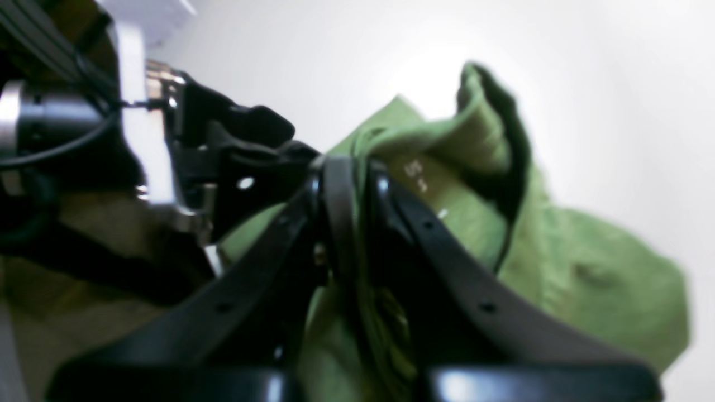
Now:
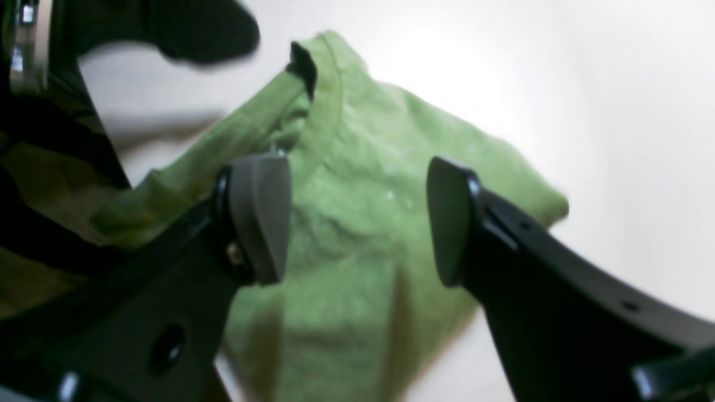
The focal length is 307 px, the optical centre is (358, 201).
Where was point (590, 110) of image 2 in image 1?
[629, 142]
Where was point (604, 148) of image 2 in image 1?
[645, 180]
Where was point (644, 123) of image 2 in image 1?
[683, 156]
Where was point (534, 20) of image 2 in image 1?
[570, 54]
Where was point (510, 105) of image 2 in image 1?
[550, 137]
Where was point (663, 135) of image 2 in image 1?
[703, 168]
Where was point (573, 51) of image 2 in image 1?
[610, 84]
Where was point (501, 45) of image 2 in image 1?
[539, 78]
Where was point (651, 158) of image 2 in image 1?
[692, 191]
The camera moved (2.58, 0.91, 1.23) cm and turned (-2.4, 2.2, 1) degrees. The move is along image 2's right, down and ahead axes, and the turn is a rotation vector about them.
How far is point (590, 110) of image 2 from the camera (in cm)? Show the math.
In image 1: (629, 142)
Lens distortion: small
Without the rotation = (629, 142) rotated by (2.4, -2.2, -1) degrees = (610, 126)
Parallax in x = 610 - 590 = 20 px
Pixels from centre = 610 - 358 = 252 px
Depth = (focal length * move right - pixels from centre * move ahead) / parallax = (307 * 2.58 - 252 * 1.23) / 20 = (792.06 - 309.96) / 20 = 482.1 / 20 = 24.1 cm
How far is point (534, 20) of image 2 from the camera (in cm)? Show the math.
In image 1: (570, 54)
Lens distortion: small
Without the rotation = (570, 54) rotated by (2.4, -2.2, -1) degrees = (555, 38)
Parallax in x = 555 - 534 = 21 px
Pixels from centre = 555 - 358 = 197 px
Depth = (focal length * move right - pixels from centre * move ahead) / parallax = (307 * 2.58 - 197 * 1.23) / 21 = (792.06 - 242.31) / 21 = 549.75 / 21 = 26.2 cm
